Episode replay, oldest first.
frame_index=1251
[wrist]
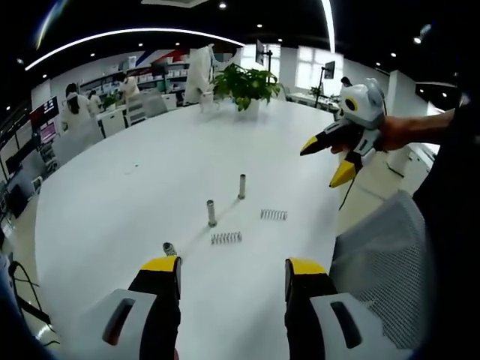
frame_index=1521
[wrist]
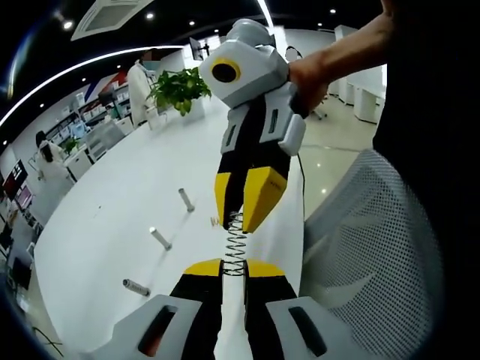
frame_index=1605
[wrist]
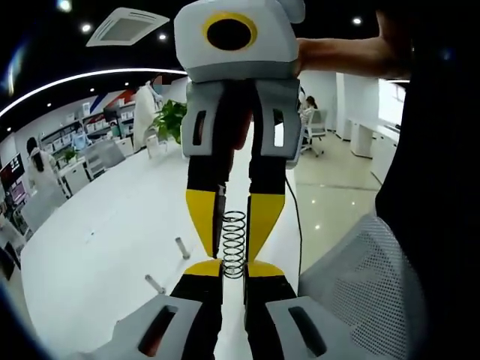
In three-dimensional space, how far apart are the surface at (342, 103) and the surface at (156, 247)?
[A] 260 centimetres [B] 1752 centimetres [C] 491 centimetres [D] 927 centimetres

[C] 491 centimetres

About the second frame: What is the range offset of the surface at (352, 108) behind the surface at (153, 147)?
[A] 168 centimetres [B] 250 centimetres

[B] 250 centimetres

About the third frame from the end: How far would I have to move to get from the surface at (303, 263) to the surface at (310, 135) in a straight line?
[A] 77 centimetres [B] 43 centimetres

[A] 77 centimetres

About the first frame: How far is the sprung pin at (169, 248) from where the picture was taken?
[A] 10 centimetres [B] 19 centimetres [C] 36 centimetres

[B] 19 centimetres

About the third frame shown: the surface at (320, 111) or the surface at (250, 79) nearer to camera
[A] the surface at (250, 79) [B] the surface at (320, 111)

[A] the surface at (250, 79)

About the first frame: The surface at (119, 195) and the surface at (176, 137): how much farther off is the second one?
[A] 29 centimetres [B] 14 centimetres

[A] 29 centimetres

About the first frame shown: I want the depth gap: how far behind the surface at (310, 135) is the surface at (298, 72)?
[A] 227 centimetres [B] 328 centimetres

[B] 328 centimetres

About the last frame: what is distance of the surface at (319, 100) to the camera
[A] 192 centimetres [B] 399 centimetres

[B] 399 centimetres

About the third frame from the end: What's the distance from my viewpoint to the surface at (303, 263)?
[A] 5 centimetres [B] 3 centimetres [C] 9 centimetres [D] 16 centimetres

[C] 9 centimetres

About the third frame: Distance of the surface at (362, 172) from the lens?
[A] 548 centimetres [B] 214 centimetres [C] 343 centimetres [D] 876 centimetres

[B] 214 centimetres

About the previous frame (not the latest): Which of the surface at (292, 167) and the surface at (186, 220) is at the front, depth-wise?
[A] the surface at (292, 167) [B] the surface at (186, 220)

[B] the surface at (186, 220)

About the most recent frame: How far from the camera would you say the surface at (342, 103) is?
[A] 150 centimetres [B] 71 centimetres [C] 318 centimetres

[C] 318 centimetres

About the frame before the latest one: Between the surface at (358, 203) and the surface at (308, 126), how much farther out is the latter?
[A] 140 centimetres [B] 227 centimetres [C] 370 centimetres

[B] 227 centimetres

